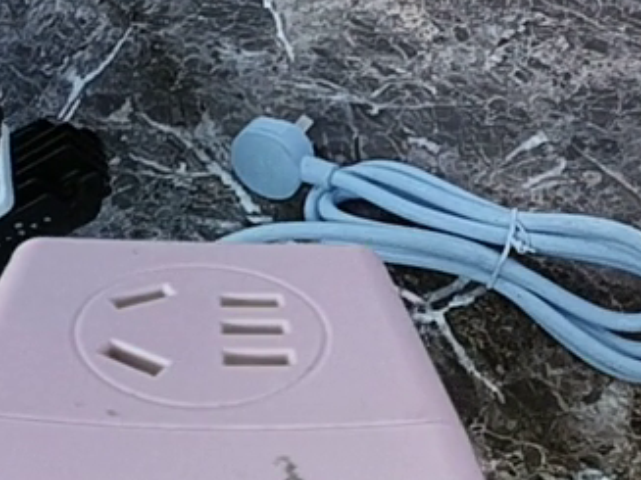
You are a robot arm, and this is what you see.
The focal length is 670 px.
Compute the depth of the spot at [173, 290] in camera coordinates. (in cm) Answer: Its depth is about 9 cm.
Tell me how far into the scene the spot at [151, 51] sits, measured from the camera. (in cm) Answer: 36 cm from the camera.
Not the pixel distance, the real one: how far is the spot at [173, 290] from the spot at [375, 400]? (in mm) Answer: That's roughly 32 mm.
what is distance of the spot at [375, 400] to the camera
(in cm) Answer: Around 7 cm.
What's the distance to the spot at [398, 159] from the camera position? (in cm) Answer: Looks like 31 cm.
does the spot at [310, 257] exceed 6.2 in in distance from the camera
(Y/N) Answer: N
